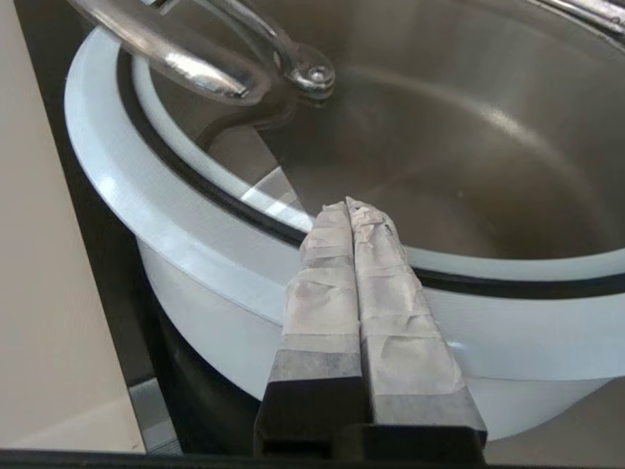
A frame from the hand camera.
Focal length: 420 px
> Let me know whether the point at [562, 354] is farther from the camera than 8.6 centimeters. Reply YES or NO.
YES
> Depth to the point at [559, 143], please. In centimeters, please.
30.9 centimeters.
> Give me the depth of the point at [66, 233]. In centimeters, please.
It's 26.2 centimeters away.
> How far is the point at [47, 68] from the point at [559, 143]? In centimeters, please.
45.7 centimeters or so.
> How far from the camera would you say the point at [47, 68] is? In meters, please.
I'd estimate 0.395 meters.
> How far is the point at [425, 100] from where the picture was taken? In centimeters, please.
I'd estimate 35.5 centimeters.
